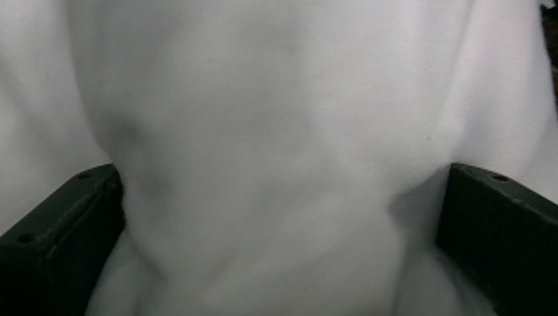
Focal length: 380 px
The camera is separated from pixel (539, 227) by 7.2 centimeters.
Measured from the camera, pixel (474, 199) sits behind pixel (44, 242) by 2.4 centimeters.
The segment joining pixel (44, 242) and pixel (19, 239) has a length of 0.5 centimeters.
